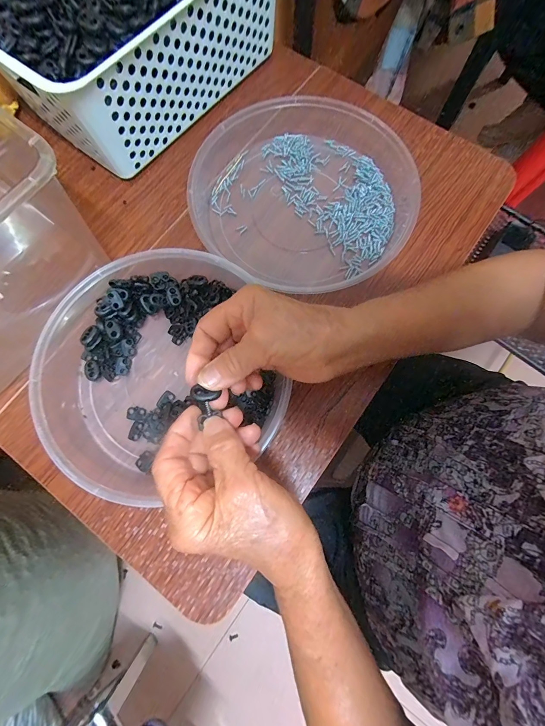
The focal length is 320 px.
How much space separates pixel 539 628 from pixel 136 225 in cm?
45.5

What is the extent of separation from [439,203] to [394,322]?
236 mm

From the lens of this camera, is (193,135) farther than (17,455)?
Yes

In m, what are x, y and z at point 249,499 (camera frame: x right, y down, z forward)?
(-0.013, 0.078, 0.179)

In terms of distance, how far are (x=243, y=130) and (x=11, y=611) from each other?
0.662 m

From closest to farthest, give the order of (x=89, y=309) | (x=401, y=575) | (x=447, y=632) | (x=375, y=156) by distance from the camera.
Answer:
(x=447, y=632), (x=401, y=575), (x=89, y=309), (x=375, y=156)

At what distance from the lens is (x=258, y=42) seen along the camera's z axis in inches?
15.08

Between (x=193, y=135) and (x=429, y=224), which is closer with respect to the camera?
(x=429, y=224)

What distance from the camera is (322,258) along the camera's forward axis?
13.50 inches

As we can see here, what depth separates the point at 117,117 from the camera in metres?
0.304

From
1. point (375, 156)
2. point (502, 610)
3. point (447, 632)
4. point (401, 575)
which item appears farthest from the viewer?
point (375, 156)

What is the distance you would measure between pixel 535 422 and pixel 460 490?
73mm

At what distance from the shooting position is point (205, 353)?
0.234m

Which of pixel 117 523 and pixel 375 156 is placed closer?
pixel 117 523

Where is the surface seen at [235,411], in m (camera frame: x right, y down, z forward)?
(-0.028, 0.036, 0.236)

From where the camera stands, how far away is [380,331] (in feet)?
0.714

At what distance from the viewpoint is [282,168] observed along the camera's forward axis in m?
0.370

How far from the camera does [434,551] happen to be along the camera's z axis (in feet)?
0.760

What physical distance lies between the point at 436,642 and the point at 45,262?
0.458 m

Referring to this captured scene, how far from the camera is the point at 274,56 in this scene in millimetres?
418

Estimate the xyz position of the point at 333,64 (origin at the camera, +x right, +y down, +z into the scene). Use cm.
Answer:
(12.5, -61.7, 65.2)

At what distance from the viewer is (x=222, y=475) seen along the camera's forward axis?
0.619 feet

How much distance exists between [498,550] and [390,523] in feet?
0.358
